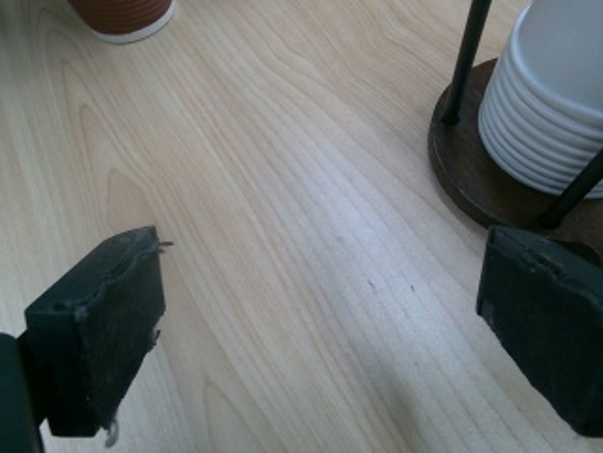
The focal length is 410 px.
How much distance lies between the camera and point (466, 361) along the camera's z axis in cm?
16.2

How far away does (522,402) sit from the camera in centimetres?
15.3

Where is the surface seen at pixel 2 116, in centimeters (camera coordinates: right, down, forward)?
(-18.9, -7.0, 24.9)

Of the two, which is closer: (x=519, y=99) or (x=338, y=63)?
(x=519, y=99)

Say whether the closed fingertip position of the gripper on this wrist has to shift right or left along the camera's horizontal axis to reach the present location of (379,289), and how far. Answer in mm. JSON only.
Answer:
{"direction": "right", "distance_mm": 29}

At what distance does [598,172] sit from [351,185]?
0.321 feet

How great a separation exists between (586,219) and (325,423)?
0.438ft

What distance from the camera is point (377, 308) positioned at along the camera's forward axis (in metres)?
0.17

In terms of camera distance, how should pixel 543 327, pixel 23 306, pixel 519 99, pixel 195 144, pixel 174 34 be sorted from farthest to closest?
1. pixel 174 34
2. pixel 195 144
3. pixel 23 306
4. pixel 519 99
5. pixel 543 327

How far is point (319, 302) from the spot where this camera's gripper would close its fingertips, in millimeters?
69

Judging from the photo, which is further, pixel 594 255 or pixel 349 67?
pixel 349 67

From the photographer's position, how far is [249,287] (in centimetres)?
18.3

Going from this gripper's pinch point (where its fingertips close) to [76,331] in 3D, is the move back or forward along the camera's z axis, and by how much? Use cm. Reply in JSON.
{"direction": "back", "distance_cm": 4.9}

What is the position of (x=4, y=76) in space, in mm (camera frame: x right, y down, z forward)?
(-199, -101, 265)

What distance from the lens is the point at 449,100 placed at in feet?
0.62

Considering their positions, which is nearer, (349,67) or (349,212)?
(349,212)

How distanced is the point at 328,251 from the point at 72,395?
0.13 m

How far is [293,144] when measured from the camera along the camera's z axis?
0.22 m

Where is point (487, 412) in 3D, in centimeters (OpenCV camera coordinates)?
(6.9, 6.9, 15.3)

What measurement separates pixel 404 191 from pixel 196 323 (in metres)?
0.11

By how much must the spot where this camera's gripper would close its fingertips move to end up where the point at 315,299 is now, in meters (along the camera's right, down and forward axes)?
(0.001, 0.023, 0.066)

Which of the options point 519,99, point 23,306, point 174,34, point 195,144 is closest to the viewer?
point 519,99

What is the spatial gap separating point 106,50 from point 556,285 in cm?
29.2

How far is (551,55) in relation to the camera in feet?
0.46

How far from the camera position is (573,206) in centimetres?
15.7

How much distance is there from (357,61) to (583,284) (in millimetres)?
202

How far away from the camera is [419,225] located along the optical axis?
0.19 meters
